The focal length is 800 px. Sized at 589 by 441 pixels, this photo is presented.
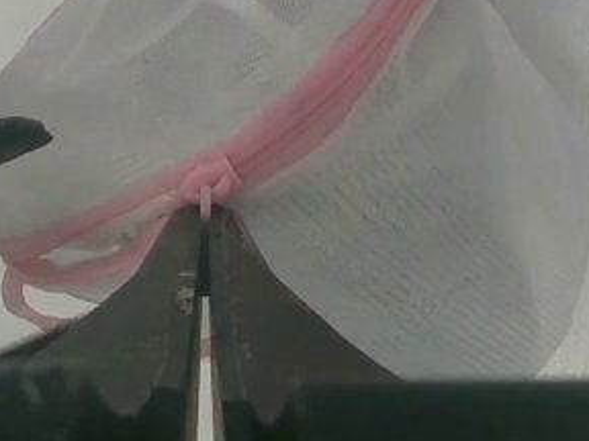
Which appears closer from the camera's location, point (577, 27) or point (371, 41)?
point (371, 41)

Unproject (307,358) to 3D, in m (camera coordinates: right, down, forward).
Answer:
(0.001, 0.014, 0.082)

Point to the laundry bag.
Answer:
(375, 121)

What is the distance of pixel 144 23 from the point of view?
0.185 metres

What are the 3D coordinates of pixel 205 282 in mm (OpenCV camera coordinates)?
(-12, 8, 109)

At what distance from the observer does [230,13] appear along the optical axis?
0.172 m

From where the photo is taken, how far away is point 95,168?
6.61 inches

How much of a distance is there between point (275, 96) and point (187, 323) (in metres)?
0.073

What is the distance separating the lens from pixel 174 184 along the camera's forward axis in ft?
0.492

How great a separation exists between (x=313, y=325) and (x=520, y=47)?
0.235 meters

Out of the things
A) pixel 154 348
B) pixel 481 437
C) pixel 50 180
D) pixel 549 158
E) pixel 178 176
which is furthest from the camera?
pixel 549 158

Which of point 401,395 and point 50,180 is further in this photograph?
point 50,180

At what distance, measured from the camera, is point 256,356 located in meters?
0.081

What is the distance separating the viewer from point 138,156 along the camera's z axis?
163 mm

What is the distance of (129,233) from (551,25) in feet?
0.654

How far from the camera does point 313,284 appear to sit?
0.189 meters

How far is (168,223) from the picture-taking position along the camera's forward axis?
131mm

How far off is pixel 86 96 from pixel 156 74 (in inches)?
0.77
